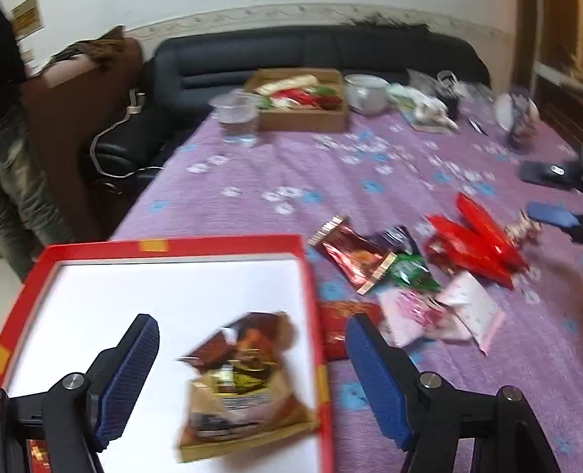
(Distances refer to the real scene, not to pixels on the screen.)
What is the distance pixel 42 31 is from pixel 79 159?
1.38 meters

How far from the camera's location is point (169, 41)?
1353mm

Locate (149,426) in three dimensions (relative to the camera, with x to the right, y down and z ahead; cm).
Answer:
(-9.0, 12.8, 16.3)

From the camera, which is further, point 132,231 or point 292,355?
point 132,231

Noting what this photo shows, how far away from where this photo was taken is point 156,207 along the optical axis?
344mm

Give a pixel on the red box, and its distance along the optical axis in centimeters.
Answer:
[176,244], 26.0 centimeters

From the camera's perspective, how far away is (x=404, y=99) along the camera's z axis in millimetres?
571

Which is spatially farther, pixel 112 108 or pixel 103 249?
pixel 112 108

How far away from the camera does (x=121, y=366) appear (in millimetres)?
73

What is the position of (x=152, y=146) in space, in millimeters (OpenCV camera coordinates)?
(-595, -399, 1217)

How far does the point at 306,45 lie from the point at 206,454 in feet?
5.16

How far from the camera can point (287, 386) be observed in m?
0.17

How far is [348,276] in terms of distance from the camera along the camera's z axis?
0.886 feet

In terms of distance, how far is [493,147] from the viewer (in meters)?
0.48

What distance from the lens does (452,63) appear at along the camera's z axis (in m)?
1.29

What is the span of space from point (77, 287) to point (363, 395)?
0.27 meters

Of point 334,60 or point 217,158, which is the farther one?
point 334,60

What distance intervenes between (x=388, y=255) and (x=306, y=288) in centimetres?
8.1
